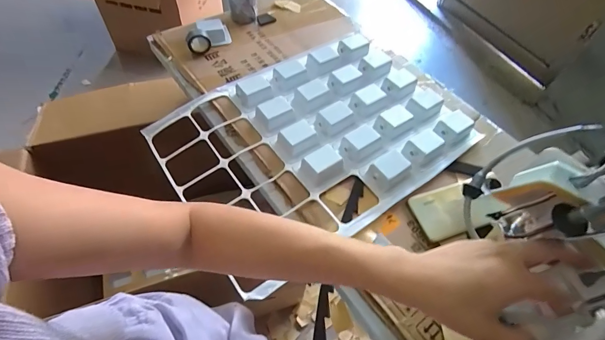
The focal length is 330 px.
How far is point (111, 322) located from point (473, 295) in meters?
0.389

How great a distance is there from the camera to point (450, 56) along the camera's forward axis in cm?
169.6

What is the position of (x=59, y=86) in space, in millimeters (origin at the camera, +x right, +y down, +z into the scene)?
(-1015, -349, 1396)

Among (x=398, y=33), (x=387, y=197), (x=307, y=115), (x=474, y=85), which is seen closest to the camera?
(x=387, y=197)

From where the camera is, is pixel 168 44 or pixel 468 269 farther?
pixel 168 44

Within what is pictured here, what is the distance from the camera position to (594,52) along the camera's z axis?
1288mm

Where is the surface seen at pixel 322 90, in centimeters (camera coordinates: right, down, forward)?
(3.7, -14.3, 60.2)

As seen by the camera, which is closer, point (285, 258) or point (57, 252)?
point (57, 252)

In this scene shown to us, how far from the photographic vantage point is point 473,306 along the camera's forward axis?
27.6 centimetres

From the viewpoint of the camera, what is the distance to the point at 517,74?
1.485m

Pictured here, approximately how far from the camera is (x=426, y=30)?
1.839 m

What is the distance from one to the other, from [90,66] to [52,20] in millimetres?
347

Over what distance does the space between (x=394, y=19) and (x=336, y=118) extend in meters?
1.622

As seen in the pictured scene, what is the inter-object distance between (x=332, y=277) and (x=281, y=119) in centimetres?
32.9

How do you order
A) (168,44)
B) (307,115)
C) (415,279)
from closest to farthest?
(415,279) < (307,115) < (168,44)

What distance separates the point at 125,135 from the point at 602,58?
1.674 m

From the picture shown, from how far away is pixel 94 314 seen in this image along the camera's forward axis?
0.397 m

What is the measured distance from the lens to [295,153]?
0.544 m

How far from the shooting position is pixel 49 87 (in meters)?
1.427

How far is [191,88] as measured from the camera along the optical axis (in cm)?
64.3

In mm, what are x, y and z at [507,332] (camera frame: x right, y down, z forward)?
(176, 140, 287)

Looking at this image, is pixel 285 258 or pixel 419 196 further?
pixel 419 196

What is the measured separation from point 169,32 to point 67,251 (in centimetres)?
57.6
